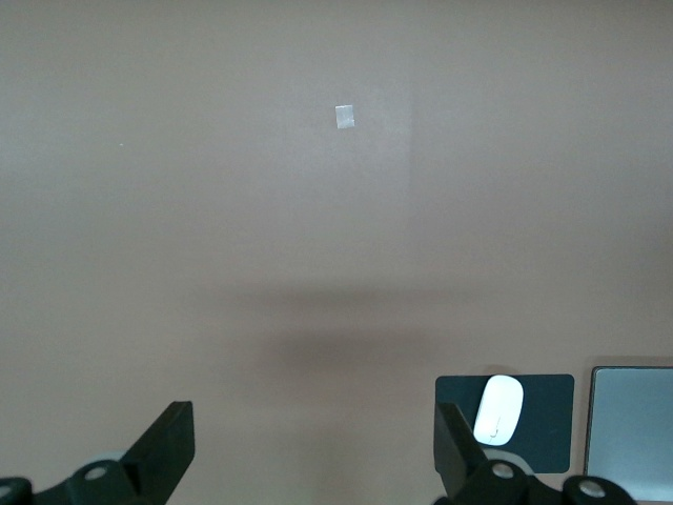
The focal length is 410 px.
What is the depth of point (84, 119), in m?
0.580
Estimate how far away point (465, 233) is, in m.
0.583
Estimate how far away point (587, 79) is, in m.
0.544
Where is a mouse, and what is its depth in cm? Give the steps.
Position in the image: (501, 404)
Edges: (480, 405), (519, 415)
Apparent size = sqrt((519 - 480)**2 + (415 - 405)**2) = 40 px
Physical size ~ 5.8 cm
Depth = focal length * physical size / apparent size = 410 * 5.8 / 40 = 59.5 cm
